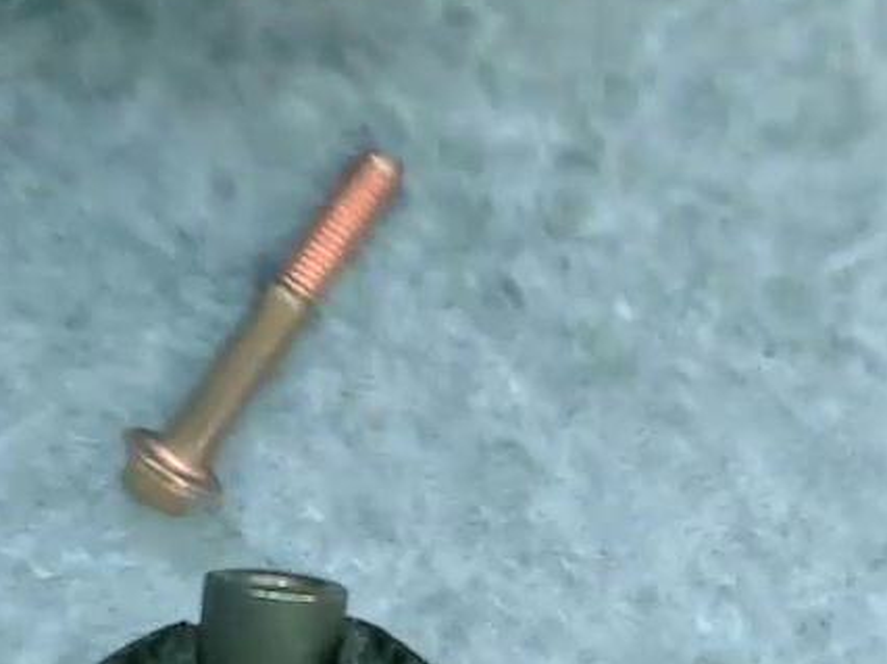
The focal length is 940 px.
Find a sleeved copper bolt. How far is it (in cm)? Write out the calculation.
Pixel: (169, 471)
Opposite edges: (142, 500), (367, 233)
Apparent span = √((367 - 142)² + (500 - 233)²) = 349 px
True span ≈ 6.3 cm
Distance = focal length × true span / apparent span = 940 × 6.3 / 349 = 17.0 cm
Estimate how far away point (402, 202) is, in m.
0.17
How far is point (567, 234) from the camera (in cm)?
16.9
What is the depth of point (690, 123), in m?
0.16
